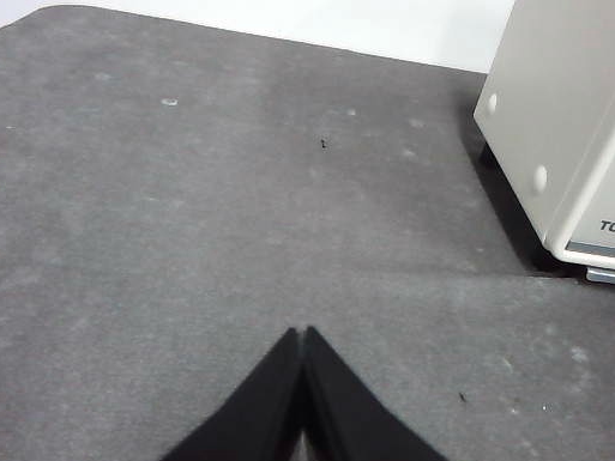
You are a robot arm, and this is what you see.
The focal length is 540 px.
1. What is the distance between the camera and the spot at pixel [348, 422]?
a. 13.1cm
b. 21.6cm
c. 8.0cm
c
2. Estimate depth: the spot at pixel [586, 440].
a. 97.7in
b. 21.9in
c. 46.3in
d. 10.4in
d
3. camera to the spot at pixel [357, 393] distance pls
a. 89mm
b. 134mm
a
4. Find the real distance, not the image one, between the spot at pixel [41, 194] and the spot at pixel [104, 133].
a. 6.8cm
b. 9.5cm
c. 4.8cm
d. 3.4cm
b
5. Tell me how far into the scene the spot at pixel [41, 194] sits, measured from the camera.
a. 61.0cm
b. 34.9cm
b
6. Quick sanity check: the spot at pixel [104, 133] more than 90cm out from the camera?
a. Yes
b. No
b
